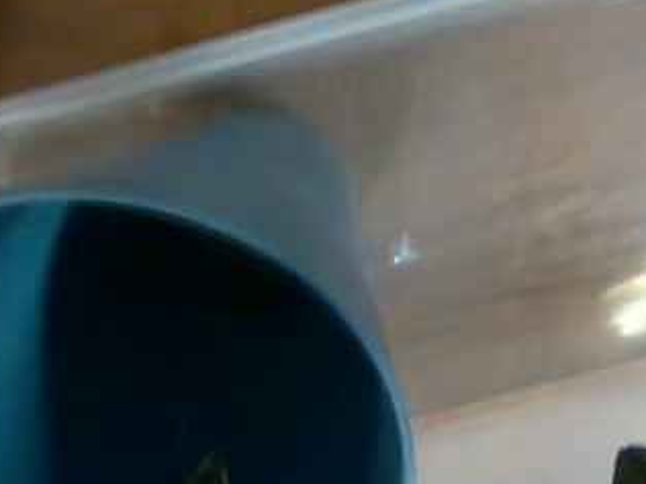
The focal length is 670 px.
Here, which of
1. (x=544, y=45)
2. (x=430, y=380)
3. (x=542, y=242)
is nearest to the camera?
(x=544, y=45)

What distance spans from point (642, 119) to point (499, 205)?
0.066 m

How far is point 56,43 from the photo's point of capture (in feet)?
0.836

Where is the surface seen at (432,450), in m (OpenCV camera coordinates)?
(0.050, 0.094, 0.296)

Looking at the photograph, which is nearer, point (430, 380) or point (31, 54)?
point (31, 54)

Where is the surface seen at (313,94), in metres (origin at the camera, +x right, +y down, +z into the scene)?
(-0.002, -0.056, 0.255)

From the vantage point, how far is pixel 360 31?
0.805 feet

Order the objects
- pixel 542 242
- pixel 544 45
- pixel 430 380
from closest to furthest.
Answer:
pixel 544 45
pixel 542 242
pixel 430 380

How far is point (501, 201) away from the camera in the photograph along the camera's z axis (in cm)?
26.1

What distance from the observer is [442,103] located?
0.252 meters

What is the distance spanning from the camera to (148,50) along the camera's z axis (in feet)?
0.829

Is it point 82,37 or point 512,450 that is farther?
point 512,450

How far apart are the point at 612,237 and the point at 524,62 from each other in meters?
0.082

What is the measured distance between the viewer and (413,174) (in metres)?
0.261

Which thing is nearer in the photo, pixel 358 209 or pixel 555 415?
pixel 358 209

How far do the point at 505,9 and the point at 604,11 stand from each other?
3.8cm

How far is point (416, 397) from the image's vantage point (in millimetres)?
289

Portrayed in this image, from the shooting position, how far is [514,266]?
0.882ft

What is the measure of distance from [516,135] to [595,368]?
11.1 centimetres

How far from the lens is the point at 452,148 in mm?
257

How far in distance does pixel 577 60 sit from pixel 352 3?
0.088 m

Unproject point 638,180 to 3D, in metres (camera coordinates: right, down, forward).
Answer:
(0.128, -0.025, 0.254)

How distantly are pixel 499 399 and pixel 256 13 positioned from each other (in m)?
0.188
